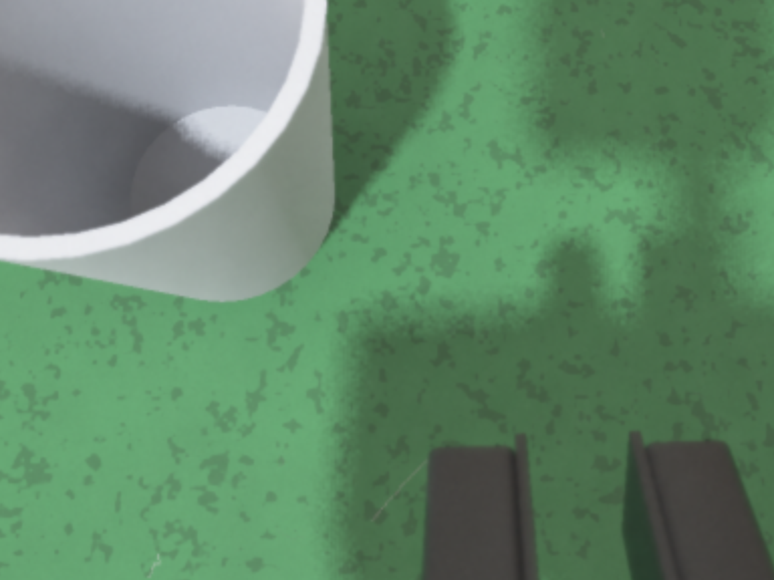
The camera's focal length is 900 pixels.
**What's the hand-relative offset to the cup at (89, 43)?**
left 9.0 cm, up 1.6 cm, forward 11.2 cm

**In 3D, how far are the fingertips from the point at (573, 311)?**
12.7 cm

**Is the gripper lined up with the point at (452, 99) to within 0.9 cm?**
nope

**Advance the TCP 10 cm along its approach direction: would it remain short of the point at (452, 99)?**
yep

